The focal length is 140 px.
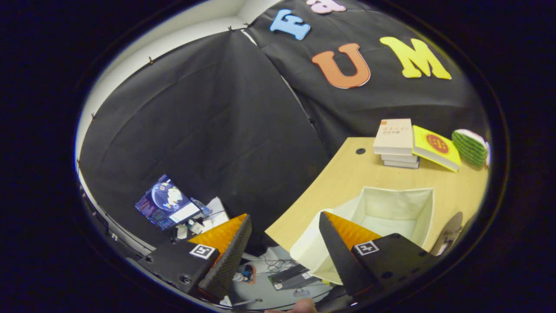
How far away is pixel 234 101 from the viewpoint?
0.78 metres

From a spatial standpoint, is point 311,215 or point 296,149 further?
point 296,149

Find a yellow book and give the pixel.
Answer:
(436, 148)

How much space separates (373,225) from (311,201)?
0.31 metres

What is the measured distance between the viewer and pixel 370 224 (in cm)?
31.4

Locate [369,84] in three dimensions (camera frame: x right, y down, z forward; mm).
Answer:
(479, -457, 542)

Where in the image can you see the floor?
(261,289)

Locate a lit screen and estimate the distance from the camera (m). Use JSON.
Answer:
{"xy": [167, 202], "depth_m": 0.612}

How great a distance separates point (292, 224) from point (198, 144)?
74.2cm

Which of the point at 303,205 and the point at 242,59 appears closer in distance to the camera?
the point at 303,205

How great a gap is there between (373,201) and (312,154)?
76.4 centimetres

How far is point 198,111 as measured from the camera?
2.312 ft

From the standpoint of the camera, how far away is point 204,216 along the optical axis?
84.5cm

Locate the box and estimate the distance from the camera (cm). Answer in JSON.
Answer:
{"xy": [391, 208], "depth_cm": 27.1}

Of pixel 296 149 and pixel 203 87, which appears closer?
pixel 203 87

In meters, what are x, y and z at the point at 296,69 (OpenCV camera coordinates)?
(0.100, -0.684, 0.758)

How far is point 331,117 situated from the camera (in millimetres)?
884

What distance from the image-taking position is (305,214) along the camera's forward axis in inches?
20.42

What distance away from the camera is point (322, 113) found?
907 mm

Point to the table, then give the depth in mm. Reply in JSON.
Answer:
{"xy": [343, 174], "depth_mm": 628}

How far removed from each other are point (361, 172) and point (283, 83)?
824 mm

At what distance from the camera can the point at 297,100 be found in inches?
36.39
